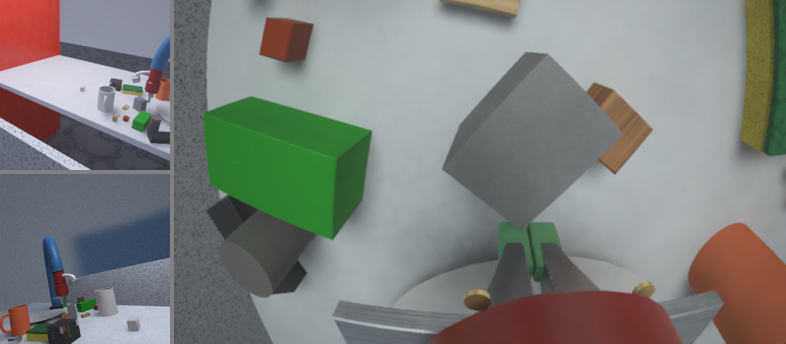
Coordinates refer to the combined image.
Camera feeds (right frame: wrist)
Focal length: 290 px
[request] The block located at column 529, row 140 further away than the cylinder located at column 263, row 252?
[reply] No.
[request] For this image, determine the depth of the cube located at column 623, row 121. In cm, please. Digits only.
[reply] 10.9
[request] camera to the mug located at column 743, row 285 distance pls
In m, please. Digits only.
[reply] 0.120
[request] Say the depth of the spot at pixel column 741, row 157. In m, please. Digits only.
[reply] 0.138
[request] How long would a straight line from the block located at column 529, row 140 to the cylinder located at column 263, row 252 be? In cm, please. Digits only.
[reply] 13.2
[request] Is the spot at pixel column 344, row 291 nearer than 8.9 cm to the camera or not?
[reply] No.
